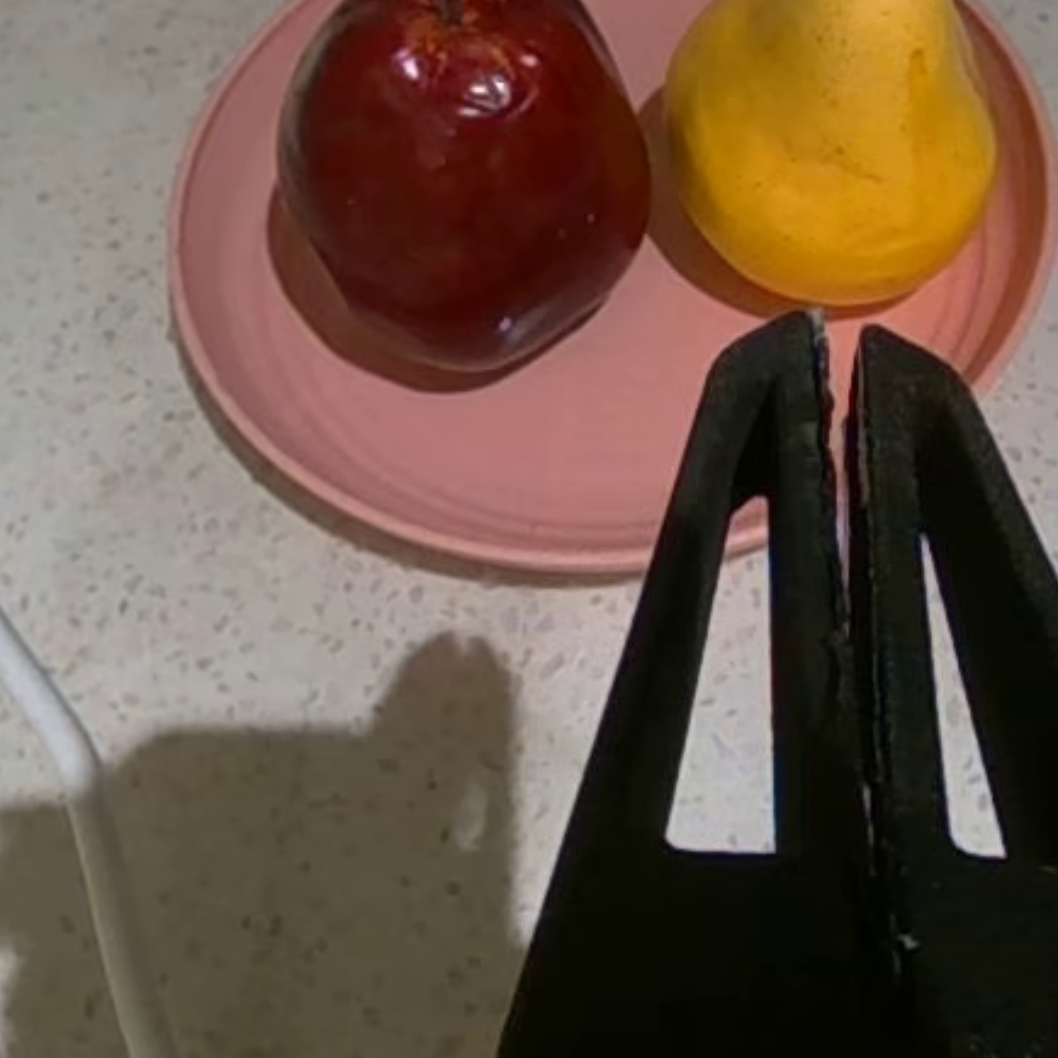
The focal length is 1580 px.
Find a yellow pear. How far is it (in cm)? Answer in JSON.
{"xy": [828, 125], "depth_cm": 29.8}
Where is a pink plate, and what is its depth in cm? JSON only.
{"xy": [468, 453], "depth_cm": 33.1}
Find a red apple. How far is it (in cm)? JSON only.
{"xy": [463, 152], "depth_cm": 28.3}
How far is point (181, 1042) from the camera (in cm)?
27.7
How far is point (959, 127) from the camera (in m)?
0.31
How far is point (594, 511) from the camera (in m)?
0.32
